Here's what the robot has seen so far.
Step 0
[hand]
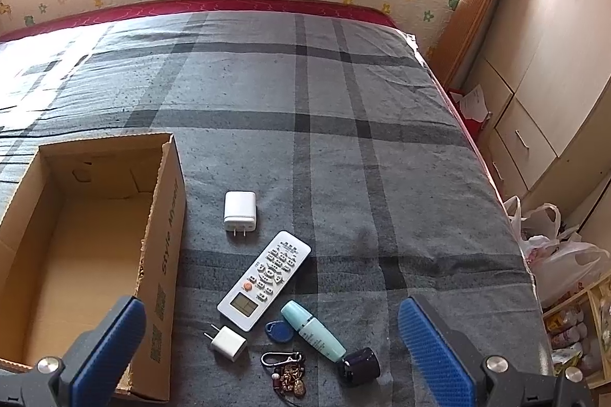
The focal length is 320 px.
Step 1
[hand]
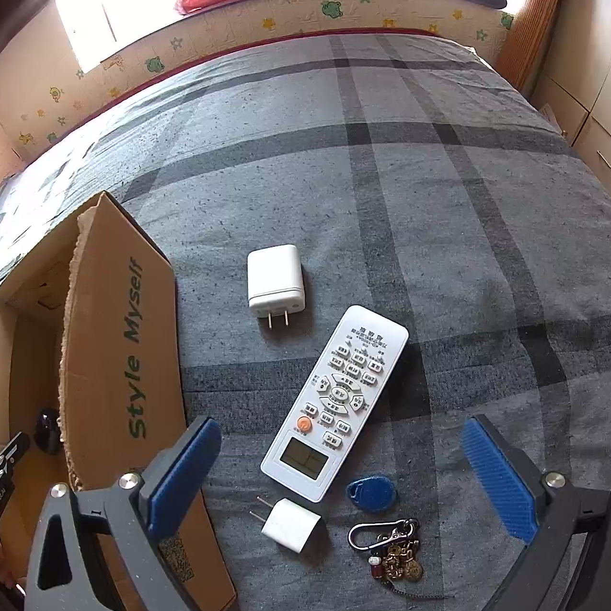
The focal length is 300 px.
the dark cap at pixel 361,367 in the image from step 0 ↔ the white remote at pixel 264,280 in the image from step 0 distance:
15.0 cm.
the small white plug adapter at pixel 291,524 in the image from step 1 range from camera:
15.5 cm.
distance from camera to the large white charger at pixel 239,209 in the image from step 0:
42.2 cm.
